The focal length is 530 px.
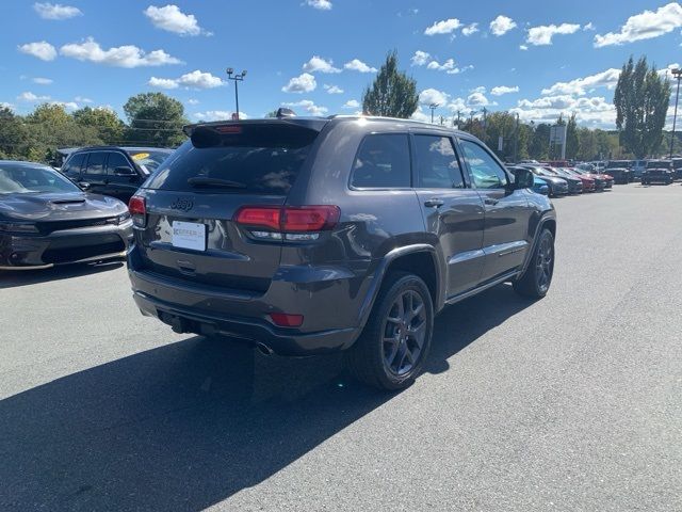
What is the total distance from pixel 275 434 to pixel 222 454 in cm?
34

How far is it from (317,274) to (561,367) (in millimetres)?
2287

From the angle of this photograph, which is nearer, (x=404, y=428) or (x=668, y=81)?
(x=404, y=428)

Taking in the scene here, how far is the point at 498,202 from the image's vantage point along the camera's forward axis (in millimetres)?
4883

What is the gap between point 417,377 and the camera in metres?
3.88

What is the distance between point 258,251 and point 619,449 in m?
2.30

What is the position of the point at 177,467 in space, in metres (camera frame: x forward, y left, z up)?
(2.73, 0.85, -1.09)

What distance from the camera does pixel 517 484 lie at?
2609 mm

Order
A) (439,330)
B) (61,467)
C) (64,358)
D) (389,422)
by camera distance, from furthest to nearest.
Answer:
(439,330), (64,358), (389,422), (61,467)

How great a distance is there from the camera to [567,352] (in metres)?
4.39

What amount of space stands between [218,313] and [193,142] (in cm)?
131

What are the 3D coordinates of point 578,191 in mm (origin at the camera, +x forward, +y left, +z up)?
(28234, -12694, 3452)

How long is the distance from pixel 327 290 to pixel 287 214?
0.48 meters

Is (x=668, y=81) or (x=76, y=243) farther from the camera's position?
(x=668, y=81)

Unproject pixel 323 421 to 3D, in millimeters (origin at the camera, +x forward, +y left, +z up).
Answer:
(3227, 108, -1014)

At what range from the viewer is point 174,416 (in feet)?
10.7

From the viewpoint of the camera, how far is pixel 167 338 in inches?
182

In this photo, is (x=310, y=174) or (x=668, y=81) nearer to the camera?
(x=310, y=174)

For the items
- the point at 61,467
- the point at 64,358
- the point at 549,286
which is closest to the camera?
the point at 61,467

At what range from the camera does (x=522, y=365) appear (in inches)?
162

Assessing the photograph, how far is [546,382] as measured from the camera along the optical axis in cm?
380

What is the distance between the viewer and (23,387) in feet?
12.0

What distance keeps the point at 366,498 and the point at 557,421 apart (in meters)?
1.42
